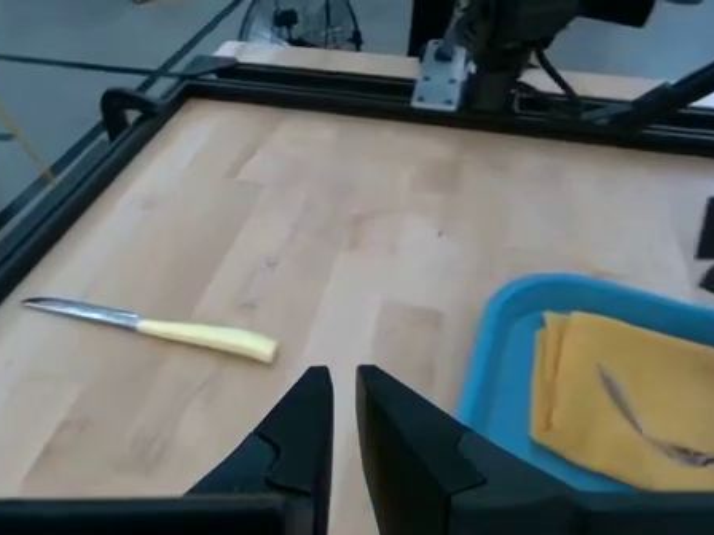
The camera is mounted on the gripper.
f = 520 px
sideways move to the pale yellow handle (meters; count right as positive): -0.048
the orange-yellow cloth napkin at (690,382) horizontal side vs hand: right
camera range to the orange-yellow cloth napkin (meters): 0.328
